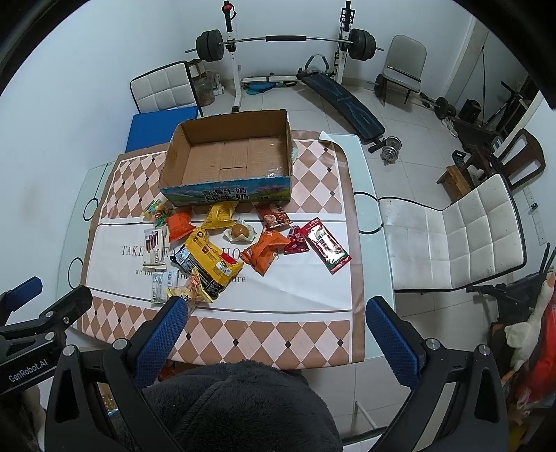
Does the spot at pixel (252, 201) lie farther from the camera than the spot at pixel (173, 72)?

no

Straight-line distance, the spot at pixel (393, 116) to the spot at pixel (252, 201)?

206.6 centimeters

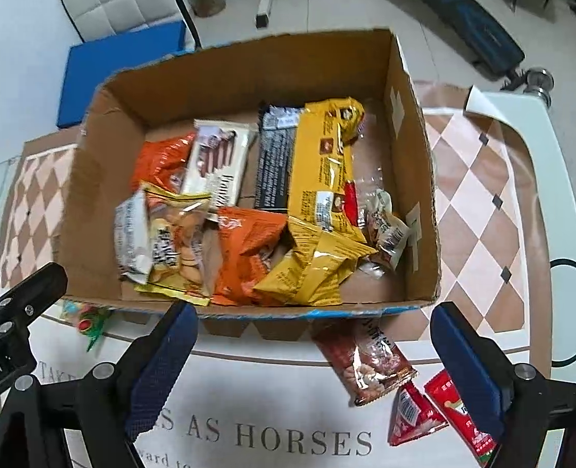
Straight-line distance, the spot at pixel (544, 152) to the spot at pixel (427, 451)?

41.3 centimeters

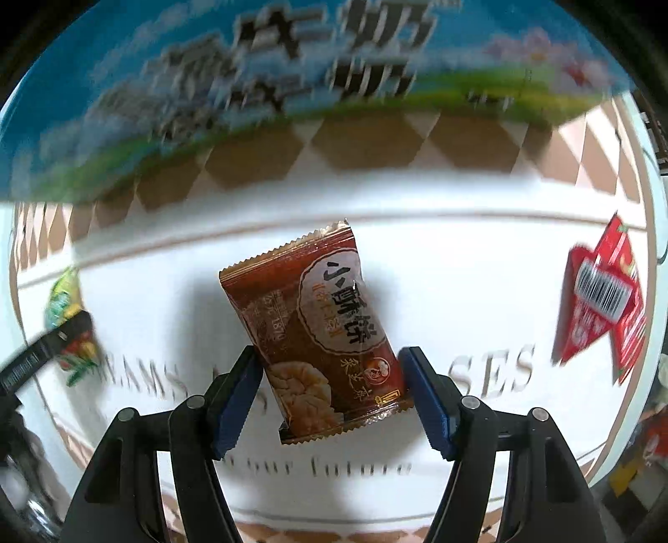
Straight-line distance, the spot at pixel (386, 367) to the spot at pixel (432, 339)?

4.2 centimeters

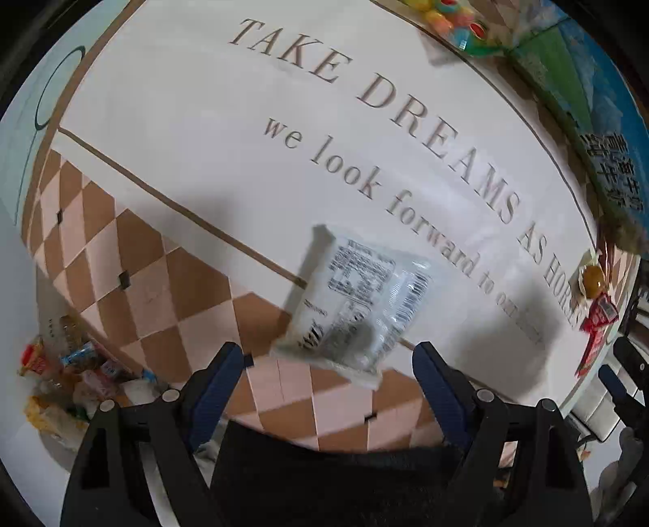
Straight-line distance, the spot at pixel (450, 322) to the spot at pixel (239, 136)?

23.7 centimeters

